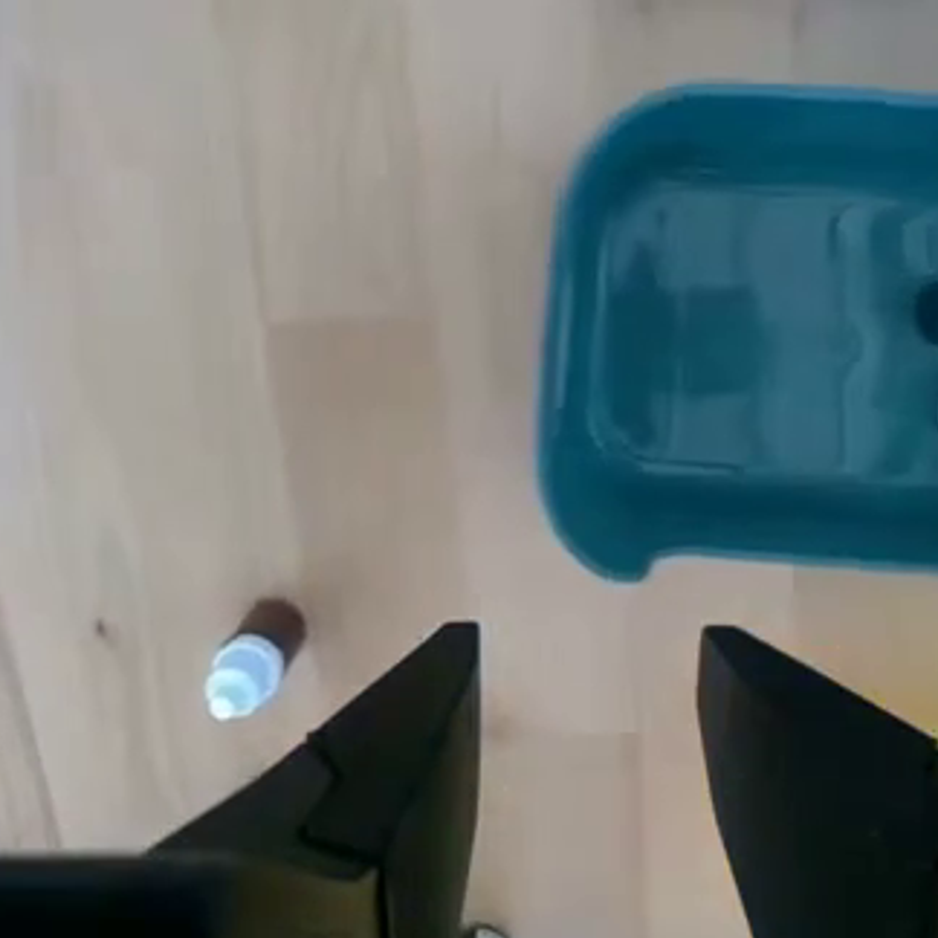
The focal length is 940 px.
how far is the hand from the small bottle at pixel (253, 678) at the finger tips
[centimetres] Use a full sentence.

From the fingertips, the distance to the small bottle at pixel (253, 678) comes to 15.9 centimetres.

